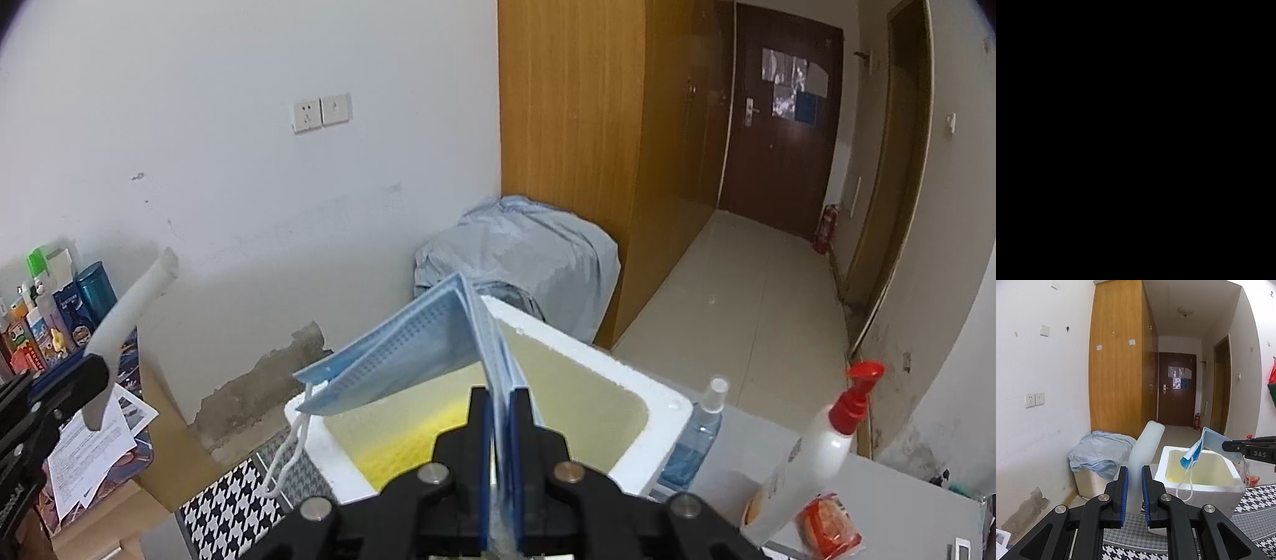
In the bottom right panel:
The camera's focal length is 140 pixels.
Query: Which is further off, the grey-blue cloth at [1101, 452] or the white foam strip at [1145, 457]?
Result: The grey-blue cloth is farther.
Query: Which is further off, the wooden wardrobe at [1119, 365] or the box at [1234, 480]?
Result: The wooden wardrobe is farther.
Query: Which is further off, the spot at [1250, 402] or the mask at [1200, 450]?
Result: The spot at [1250, 402] is farther.
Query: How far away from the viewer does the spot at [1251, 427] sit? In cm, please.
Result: Roughly 119.0 centimetres.
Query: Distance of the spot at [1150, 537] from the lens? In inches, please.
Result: It's roughly 9.5 inches from the lens.
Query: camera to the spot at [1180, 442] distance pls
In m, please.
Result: About 2.766 metres.
